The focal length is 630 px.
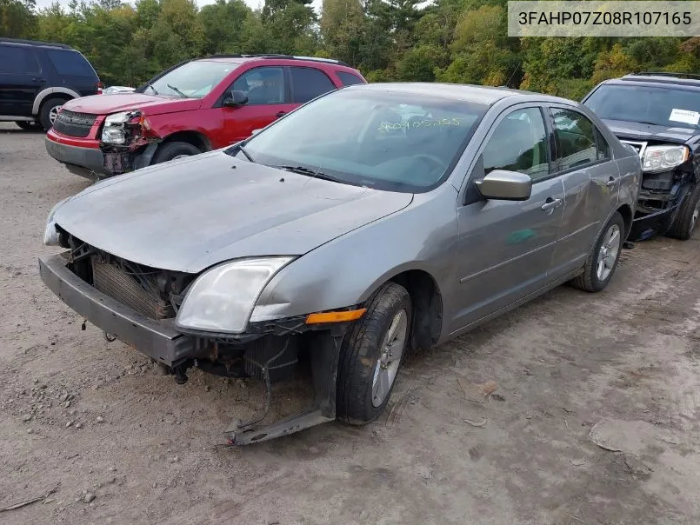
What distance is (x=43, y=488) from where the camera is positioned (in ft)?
8.55

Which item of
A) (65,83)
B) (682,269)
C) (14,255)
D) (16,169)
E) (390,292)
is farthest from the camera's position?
(65,83)

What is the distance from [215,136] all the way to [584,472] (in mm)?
5595

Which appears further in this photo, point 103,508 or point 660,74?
point 660,74

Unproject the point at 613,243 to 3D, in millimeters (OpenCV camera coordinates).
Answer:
(2339, -166, 5622)

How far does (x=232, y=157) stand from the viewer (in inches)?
161

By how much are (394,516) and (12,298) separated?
10.5ft

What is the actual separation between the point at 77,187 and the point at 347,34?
55852 mm

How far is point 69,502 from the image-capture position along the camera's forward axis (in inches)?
100

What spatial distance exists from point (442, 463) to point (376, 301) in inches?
32.8

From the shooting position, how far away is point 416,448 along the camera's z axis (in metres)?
3.10

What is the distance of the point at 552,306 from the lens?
5.17 meters

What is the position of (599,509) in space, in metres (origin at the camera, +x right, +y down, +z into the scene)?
(1.10, 1.09, 2.78)

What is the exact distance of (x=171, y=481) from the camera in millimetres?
2716

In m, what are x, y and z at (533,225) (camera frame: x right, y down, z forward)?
(1.19, -0.24, 4.09)

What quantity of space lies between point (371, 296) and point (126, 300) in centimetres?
119

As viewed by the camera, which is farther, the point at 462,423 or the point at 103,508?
the point at 462,423

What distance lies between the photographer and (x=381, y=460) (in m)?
2.98

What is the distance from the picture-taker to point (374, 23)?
60.5 m

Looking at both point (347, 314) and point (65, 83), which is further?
point (65, 83)

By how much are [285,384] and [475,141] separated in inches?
70.1

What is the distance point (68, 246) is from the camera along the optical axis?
3404mm

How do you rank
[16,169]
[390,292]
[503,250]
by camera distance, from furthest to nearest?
1. [16,169]
2. [503,250]
3. [390,292]
